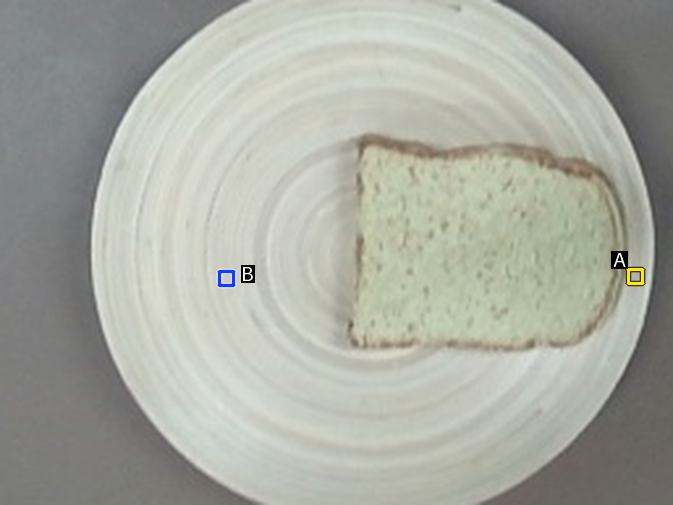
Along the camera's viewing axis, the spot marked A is 21.4 inches out.
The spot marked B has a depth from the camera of 22.6 inches.
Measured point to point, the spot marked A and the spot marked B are 8.9 inches apart.
